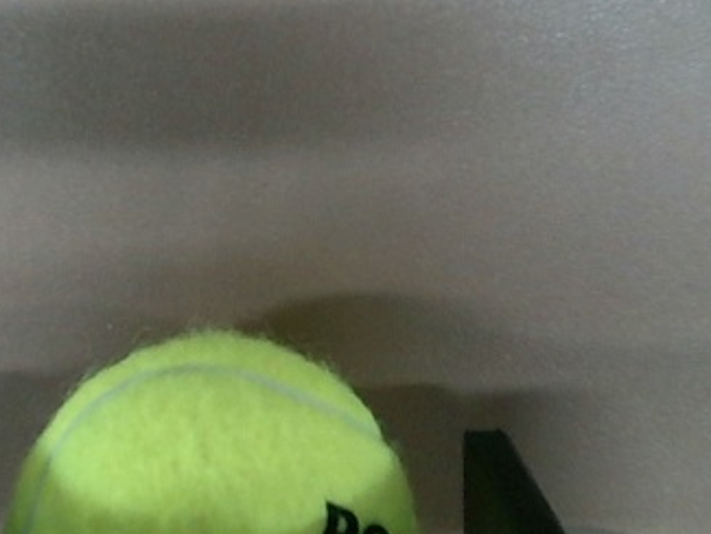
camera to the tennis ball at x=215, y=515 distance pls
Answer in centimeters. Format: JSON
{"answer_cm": 11.8}

